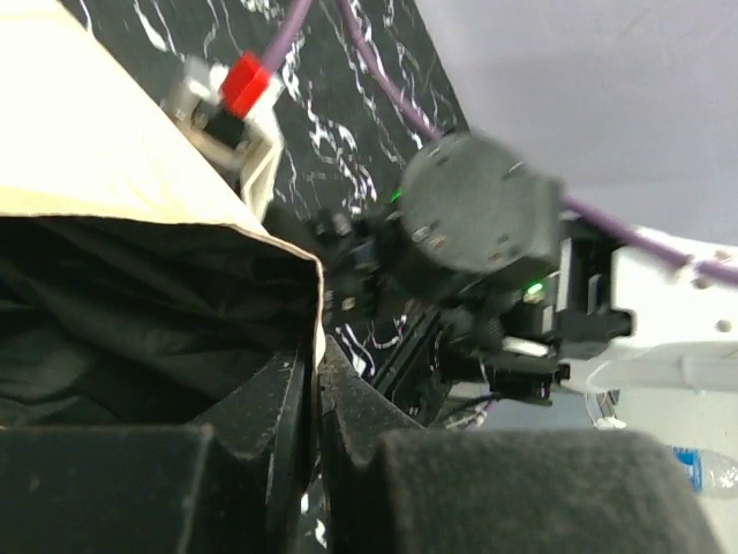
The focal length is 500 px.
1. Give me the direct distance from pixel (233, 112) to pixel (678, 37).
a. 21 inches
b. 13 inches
a
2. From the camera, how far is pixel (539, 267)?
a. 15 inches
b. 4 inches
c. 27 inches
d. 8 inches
d
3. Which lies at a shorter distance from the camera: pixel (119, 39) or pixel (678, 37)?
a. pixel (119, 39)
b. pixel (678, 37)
a
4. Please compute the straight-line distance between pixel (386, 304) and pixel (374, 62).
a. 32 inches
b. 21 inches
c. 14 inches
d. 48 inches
c
